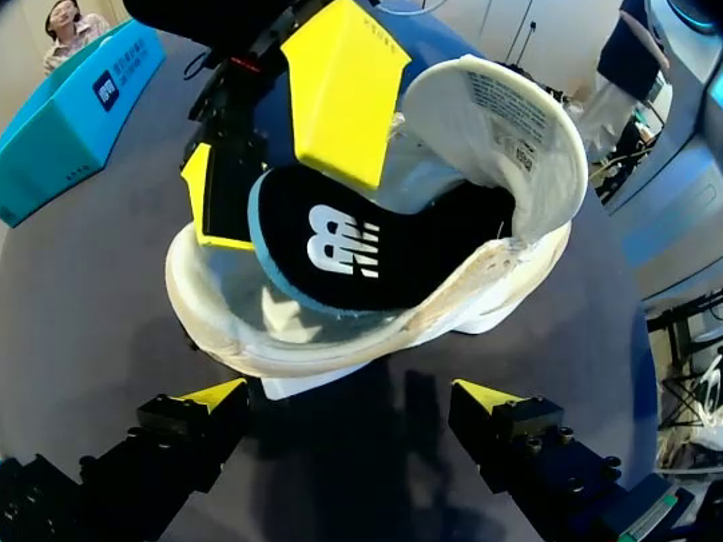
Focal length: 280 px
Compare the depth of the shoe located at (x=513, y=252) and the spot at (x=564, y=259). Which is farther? the spot at (x=564, y=259)
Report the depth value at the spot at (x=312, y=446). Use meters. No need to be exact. approximately 0.16 m
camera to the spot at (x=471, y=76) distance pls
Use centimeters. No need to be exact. approximately 7 cm
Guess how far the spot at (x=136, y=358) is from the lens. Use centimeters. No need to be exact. approximately 16 cm
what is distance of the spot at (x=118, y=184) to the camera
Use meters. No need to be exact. approximately 0.23 m
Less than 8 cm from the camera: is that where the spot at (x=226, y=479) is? no
